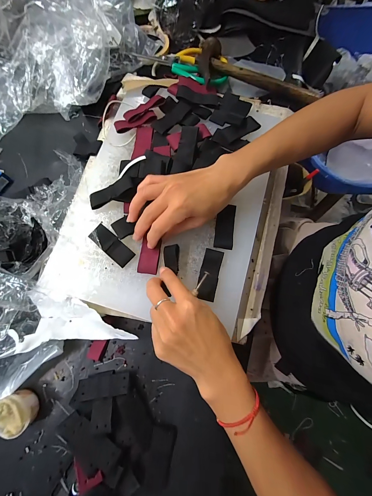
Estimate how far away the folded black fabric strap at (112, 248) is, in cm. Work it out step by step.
Edges: (94, 229), (129, 262)
Real span ≈ 6.4 cm
Apparent span = √((129 - 94)² + (262 - 229)²) = 48 px
Focal length ≈ 230 px
Distance from the camera = focal length × real span / apparent span = 230 × 6.4 / 48 = 30.7 cm
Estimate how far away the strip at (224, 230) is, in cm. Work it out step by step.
Edges: (228, 205), (224, 249)
Real span ≈ 6.2 cm
Apparent span = √((228 - 224)² + (249 - 205)²) = 44 px
Distance from the camera = focal length × real span / apparent span = 230 × 6.2 / 44 = 32.4 cm
